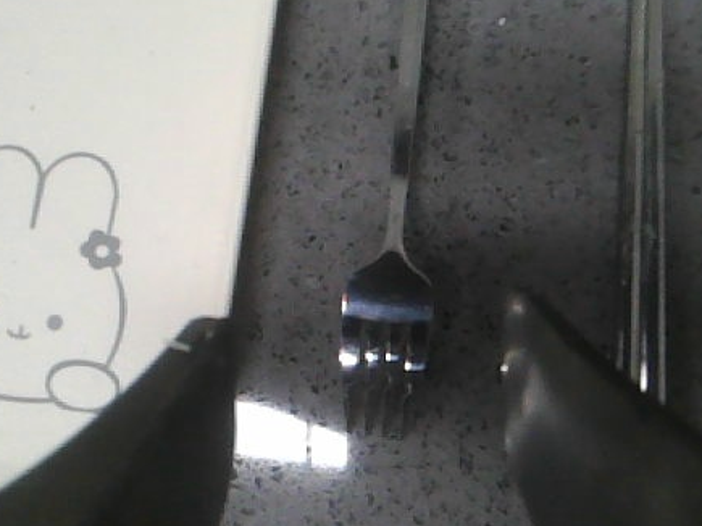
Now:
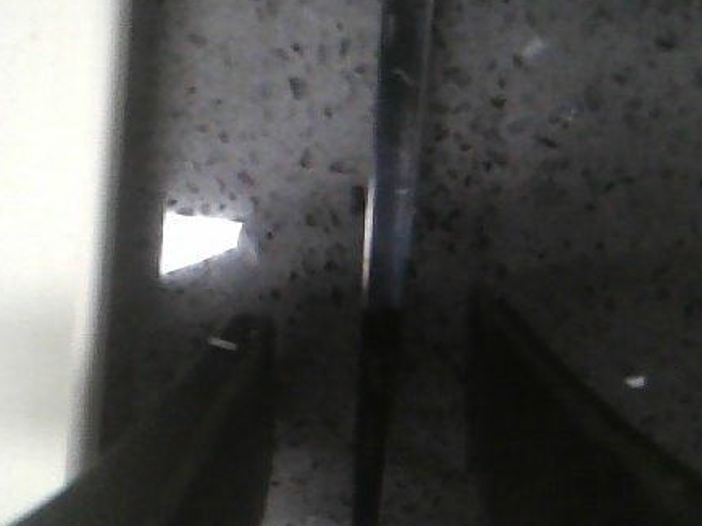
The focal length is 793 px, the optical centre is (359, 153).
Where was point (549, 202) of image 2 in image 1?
[492, 61]
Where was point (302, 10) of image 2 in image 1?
out of view
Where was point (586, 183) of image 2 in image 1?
[511, 51]
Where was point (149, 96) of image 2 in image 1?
[286, 4]
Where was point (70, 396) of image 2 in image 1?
[234, 157]
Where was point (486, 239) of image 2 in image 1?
[459, 80]
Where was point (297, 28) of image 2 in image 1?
out of view
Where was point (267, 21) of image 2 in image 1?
out of view
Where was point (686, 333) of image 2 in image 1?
[565, 130]
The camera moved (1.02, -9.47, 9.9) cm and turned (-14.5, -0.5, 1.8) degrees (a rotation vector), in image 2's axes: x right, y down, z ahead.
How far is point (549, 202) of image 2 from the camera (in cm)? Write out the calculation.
Match in image 1: (492, 61)
Lens distortion: small
With the camera's turn undone = (492, 61) rotated by (14.5, 0.5, -1.8) degrees = (502, -158)
Parallax in y = -158 - 202 = -360 px
Pixels from centre = -158 - 153 = -311 px
Depth = (focal length · move down - pixels from centre · move ahead) / parallax = (793 · (-9.47) - (-311) · 9.9) / (-360) = (-7509.71 - (-3078.9)) / (-360) = -4430.81 / (-360) = 12.3 cm
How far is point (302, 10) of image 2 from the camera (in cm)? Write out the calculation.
Match in image 1: out of view, so can't triangulate
Estimated depth ≈ 12.2 cm
